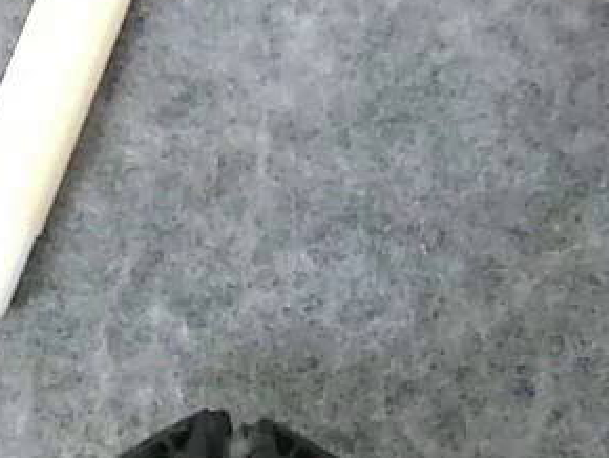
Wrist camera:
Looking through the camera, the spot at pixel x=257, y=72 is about 14.6 cm away.
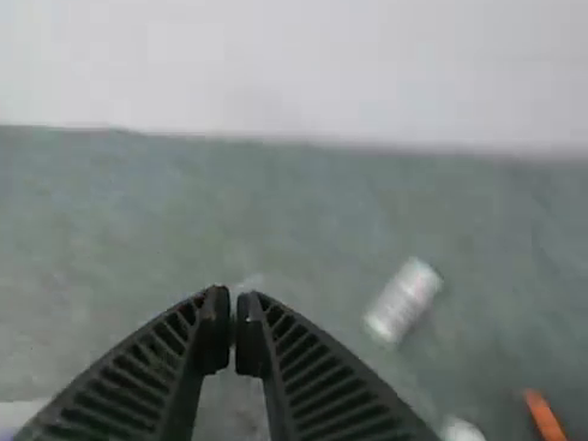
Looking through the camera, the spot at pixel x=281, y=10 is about 41.4 cm away.
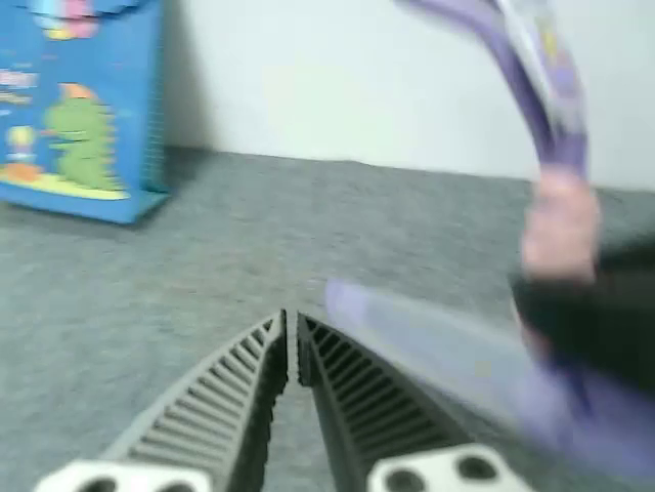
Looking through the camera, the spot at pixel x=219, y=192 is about 51.8 cm away.
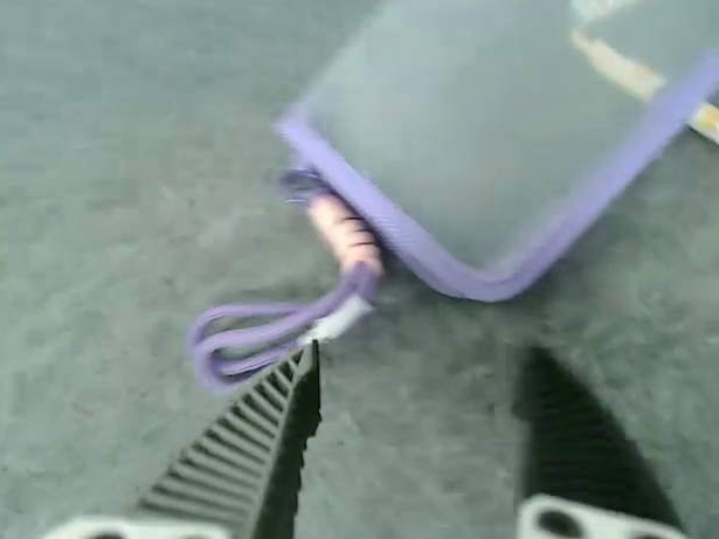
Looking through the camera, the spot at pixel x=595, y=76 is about 23.2 cm away.
